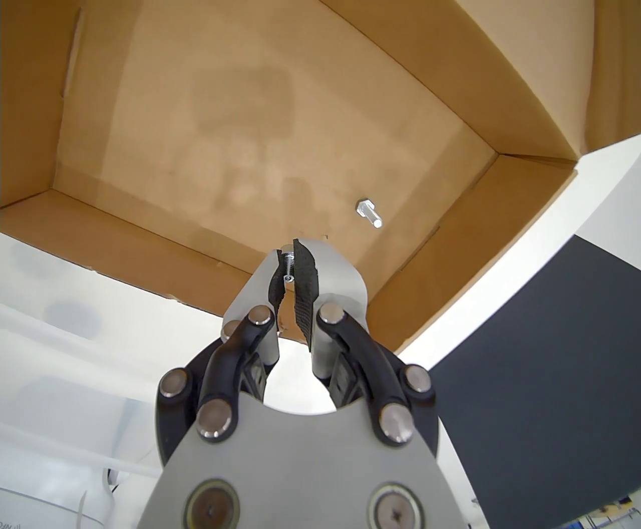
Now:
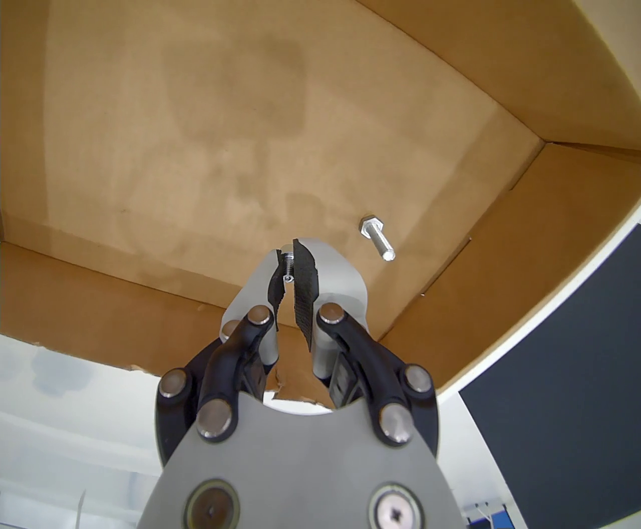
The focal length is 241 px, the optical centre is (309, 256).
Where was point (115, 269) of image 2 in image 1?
[150, 225]
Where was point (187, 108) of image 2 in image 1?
[235, 100]
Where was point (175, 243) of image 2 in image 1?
[206, 206]
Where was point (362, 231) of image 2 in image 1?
[358, 210]
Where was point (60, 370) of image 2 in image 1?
[72, 322]
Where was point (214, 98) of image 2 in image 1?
[257, 95]
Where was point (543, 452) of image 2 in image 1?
[507, 453]
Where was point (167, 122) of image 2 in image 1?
[218, 108]
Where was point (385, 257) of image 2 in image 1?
[376, 225]
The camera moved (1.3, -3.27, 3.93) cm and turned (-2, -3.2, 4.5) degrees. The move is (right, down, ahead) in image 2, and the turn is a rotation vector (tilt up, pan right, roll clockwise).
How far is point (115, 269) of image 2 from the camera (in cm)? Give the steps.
In image 1: (150, 225)
Lens distortion: small
Corrected for the turn = (150, 225) rotated by (2, 3.2, -4.5) degrees = (166, 229)
Disparity in x = 166 - 115 = 51 px
Pixels from centre = 166 - 309 = -143 px
Depth = (focal length * move right - pixels from centre * move ahead) / disparity = (241 * 1.3 - (-143) * 3.93) / 51 = (313.3 - (-561.99)) / 51 = 875.29 / 51 = 17.2 cm
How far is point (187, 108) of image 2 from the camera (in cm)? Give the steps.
In image 1: (235, 100)
Lens distortion: small
Corrected for the turn = (235, 100) rotated by (2, 3.2, -4.5) degrees = (236, 96)
Disparity in x = 236 - 187 = 49 px
Pixels from centre = 236 - 309 = -73 px
Depth = (focal length * move right - pixels from centre * move ahead) / disparity = (241 * 1.3 - (-73) * 3.93) / 49 = (313.3 - (-286.89)) / 49 = 600.19 / 49 = 12.2 cm
